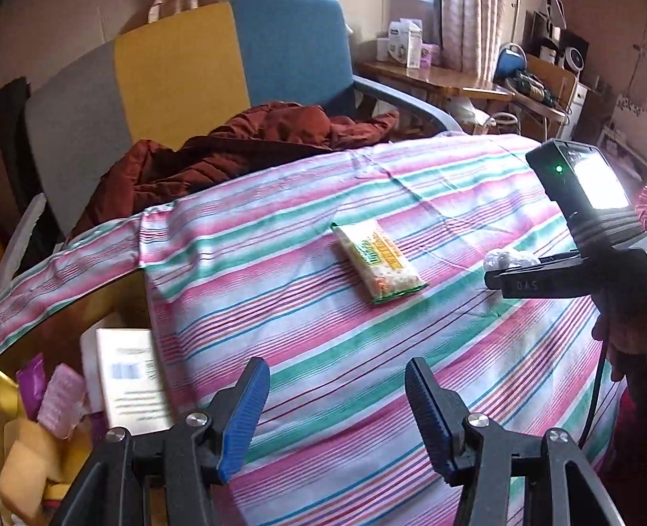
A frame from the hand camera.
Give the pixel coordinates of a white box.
(130, 381)
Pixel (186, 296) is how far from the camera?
269 mm
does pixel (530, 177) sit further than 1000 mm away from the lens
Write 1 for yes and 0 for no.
0
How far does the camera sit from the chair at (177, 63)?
643 mm
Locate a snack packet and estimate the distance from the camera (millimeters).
(377, 262), 269 mm
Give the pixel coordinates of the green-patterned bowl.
not found
